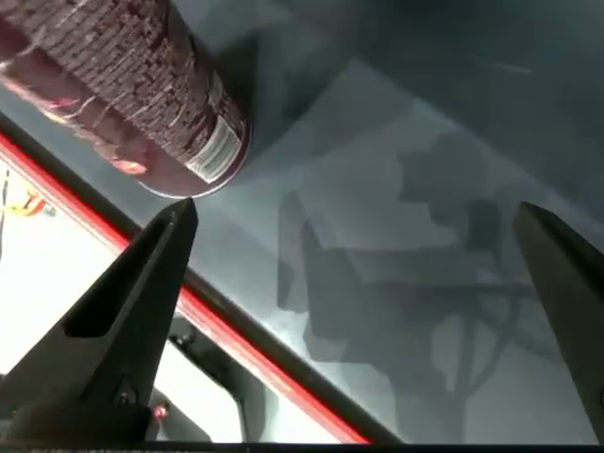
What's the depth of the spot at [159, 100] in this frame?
15.1 centimeters
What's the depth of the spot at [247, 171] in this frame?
22.5 centimeters
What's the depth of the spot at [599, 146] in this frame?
20.5 centimeters
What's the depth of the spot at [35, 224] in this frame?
115.4 centimeters
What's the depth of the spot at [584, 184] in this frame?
20.3 centimeters
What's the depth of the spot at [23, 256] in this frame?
113.2 centimeters
